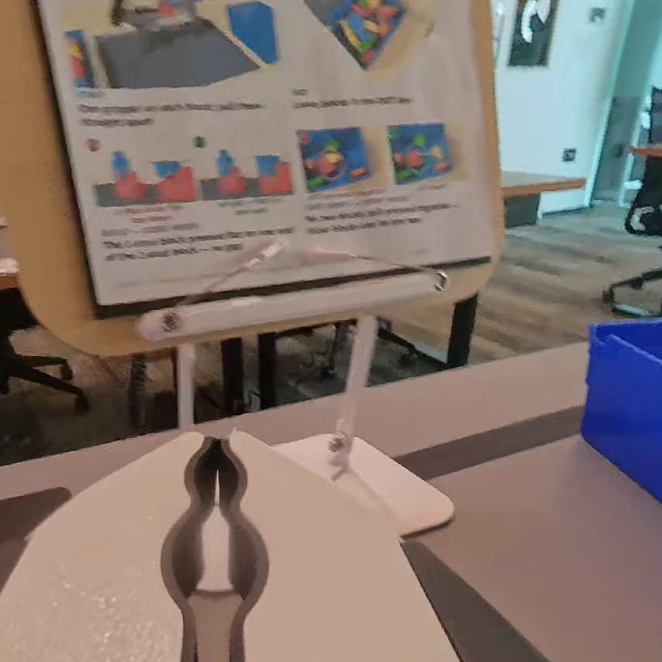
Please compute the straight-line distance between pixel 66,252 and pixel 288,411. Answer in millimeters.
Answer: 345 millimeters
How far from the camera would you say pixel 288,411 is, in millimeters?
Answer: 659 millimeters
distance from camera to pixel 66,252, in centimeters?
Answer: 35.7 centimeters
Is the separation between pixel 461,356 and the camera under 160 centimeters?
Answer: no
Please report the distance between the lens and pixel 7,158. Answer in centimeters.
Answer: 34.7 centimeters
